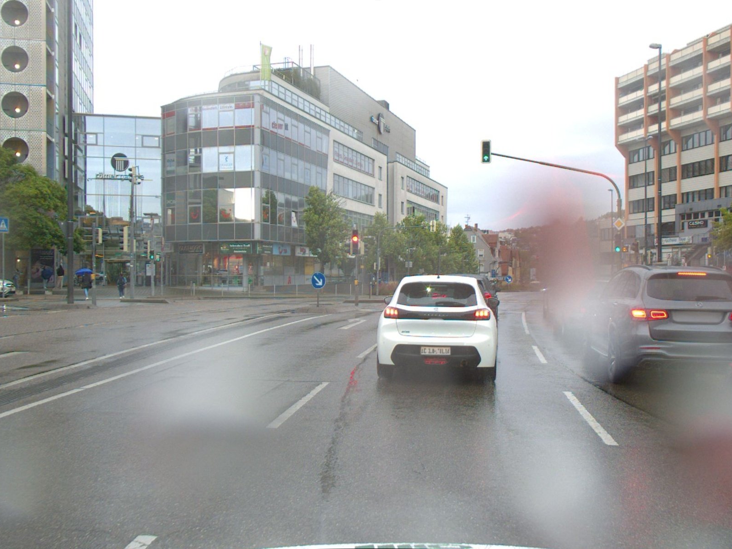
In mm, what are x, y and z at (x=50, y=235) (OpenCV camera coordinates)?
(-22443, -2615, 52800)

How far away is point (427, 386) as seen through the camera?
9.84 metres

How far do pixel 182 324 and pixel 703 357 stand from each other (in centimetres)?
1372

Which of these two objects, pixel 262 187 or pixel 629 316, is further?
pixel 262 187

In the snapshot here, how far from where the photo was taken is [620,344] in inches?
406

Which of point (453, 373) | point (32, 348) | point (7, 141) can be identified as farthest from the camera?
point (7, 141)

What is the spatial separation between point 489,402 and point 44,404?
17.2 feet

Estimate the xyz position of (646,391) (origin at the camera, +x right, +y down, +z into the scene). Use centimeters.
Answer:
(369, 147, 966)

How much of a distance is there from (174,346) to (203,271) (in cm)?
6678

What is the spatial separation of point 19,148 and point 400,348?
200ft

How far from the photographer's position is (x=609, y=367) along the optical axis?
9913 millimetres

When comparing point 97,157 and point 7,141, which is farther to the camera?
point 97,157

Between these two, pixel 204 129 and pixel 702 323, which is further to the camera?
pixel 204 129

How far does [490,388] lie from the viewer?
9.82 meters

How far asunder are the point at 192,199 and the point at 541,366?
68.9 m

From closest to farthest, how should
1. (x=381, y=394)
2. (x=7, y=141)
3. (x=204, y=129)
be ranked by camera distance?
(x=381, y=394) < (x=7, y=141) < (x=204, y=129)

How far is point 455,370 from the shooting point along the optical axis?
9.82 metres

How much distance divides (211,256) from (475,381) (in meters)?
71.0

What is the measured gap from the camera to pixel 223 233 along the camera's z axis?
64413 mm

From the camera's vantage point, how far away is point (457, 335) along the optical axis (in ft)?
32.4

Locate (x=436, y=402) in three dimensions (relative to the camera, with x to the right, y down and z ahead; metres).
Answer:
(0.93, 1.61, 9.72)

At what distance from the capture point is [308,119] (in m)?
74.9

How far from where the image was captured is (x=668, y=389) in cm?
969
